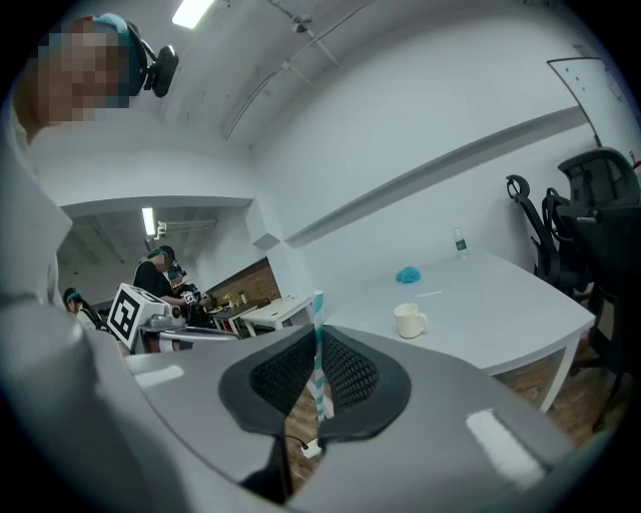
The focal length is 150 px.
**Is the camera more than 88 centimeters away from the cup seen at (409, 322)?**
no

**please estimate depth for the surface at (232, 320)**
It's about 195.6 centimeters away.

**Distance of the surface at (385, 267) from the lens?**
Estimated at 137.6 centimeters.

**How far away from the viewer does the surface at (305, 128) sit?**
The depth is 139.2 centimeters.

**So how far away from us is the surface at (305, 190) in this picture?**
The surface at (305, 190) sits about 153.9 centimeters away.

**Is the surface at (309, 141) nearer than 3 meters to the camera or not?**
yes

